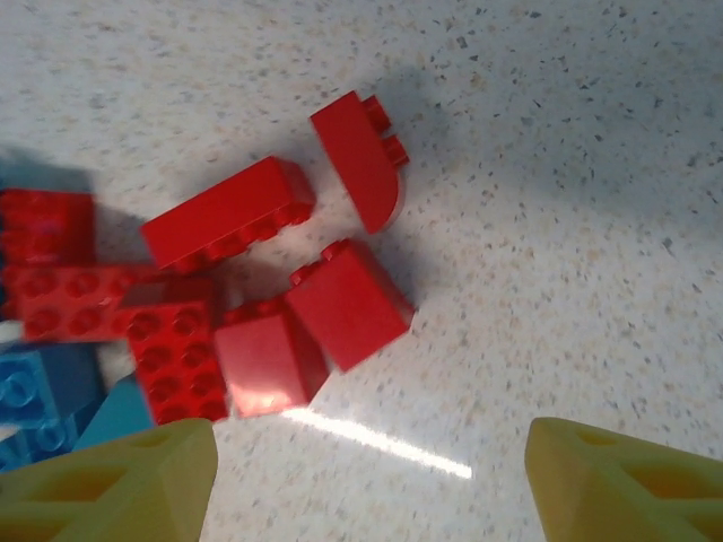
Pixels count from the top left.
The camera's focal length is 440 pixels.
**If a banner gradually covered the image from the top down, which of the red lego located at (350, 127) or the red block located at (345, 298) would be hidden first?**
the red lego

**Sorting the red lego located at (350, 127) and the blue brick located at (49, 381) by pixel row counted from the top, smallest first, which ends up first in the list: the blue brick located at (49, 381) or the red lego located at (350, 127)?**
the red lego

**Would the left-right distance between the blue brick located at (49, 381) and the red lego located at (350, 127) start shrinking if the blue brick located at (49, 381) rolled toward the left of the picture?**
no

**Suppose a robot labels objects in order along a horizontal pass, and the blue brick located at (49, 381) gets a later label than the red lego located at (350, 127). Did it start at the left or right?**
right

